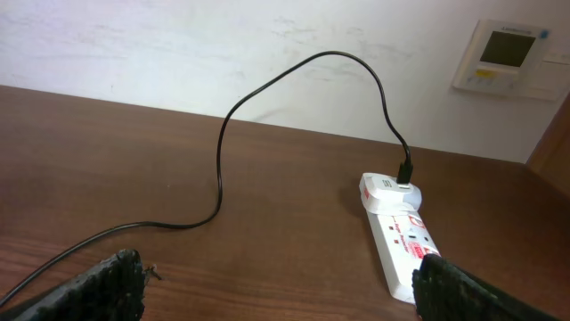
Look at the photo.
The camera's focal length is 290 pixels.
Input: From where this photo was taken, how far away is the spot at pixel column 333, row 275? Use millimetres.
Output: 304mm.
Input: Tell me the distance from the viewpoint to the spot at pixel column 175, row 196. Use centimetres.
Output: 37.6cm.
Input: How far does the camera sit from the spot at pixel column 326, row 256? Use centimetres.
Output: 32.6cm.
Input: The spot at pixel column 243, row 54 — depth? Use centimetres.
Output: 55.3cm.
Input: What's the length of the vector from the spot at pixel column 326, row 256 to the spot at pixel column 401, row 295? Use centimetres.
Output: 8.4cm.
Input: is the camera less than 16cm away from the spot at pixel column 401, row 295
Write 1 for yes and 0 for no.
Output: 0
